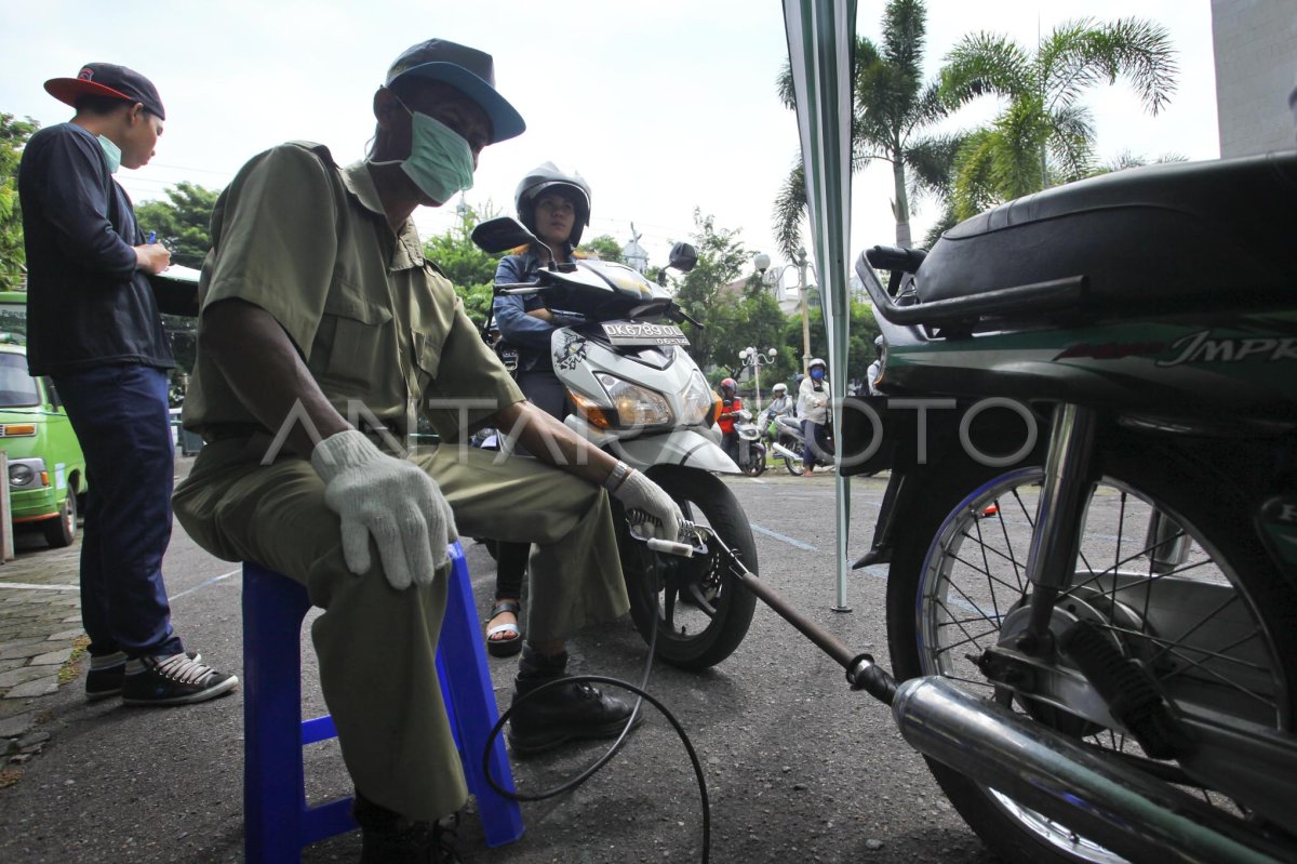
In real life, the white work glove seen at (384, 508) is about 0.22 meters long.
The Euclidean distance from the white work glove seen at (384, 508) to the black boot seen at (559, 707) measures 0.70 meters.
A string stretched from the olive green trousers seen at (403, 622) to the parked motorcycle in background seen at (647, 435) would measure 1.12 meters.
